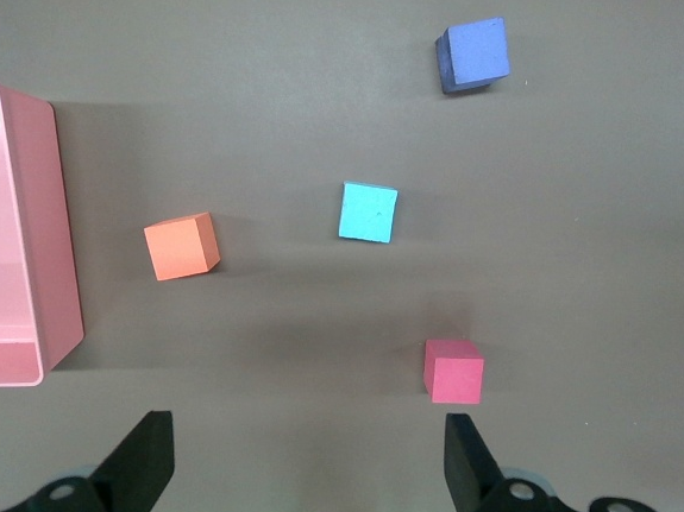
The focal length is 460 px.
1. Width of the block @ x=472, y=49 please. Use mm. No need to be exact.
~74 millimetres.
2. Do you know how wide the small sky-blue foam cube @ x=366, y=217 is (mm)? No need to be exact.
~57 millimetres.
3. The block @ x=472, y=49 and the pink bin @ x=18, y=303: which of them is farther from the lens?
The pink bin.
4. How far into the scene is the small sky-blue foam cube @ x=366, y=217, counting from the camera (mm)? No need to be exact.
~512 millimetres.
